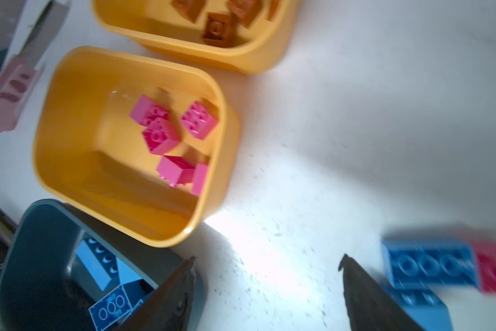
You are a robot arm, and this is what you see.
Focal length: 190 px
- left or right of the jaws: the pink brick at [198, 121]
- Left
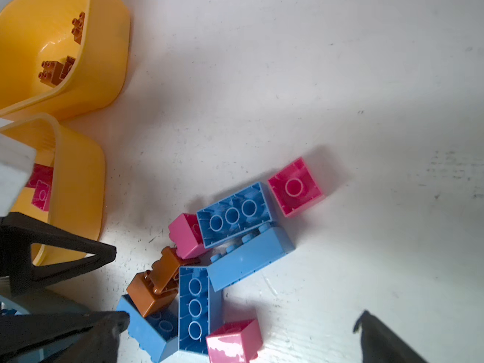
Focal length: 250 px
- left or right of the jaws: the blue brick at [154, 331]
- Left
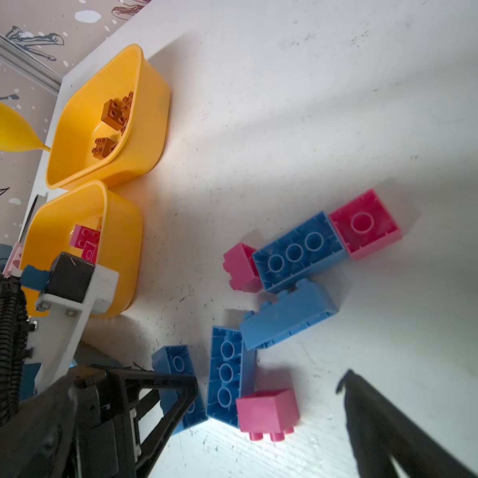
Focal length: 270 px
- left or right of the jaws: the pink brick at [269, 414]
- Right
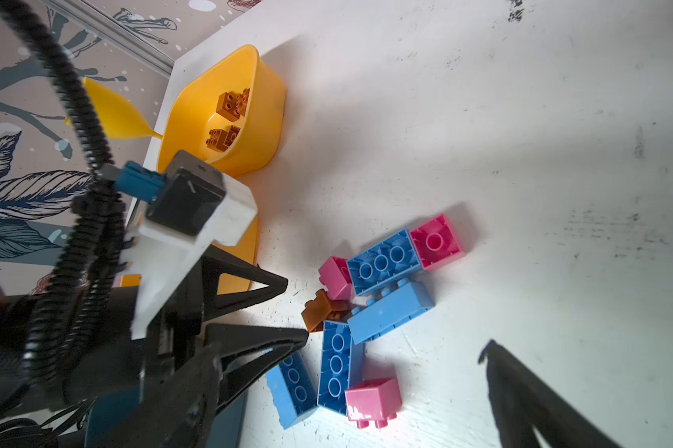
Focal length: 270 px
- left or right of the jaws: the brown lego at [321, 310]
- Left
